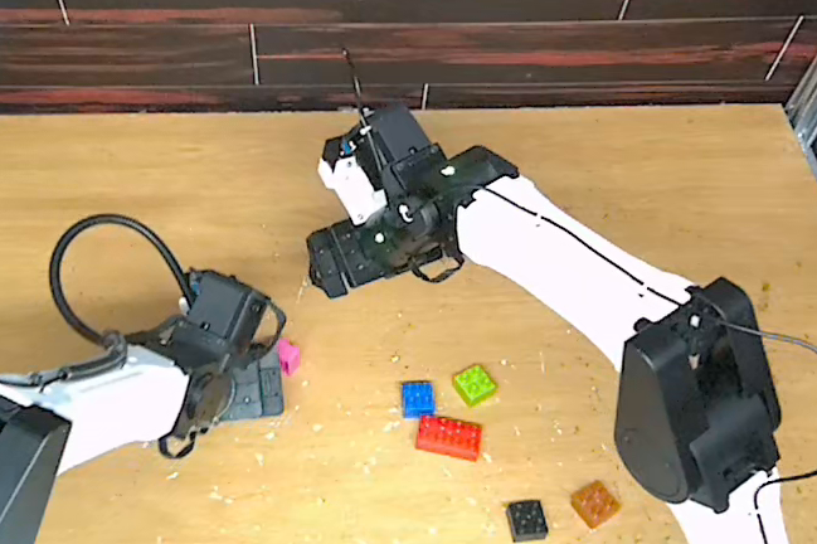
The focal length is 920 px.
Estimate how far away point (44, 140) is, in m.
1.231
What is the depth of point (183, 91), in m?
1.226
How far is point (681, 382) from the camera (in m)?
0.570
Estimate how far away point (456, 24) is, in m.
1.133
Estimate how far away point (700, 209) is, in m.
1.139
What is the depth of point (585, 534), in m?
0.888
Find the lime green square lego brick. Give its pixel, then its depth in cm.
(472, 383), 96.9 cm
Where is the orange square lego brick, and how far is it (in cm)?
(592, 503), 89.0 cm
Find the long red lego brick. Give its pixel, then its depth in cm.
(445, 436), 93.3 cm
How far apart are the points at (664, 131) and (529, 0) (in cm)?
28.9
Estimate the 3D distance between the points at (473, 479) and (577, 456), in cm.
11.0
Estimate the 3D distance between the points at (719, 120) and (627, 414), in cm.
75.3
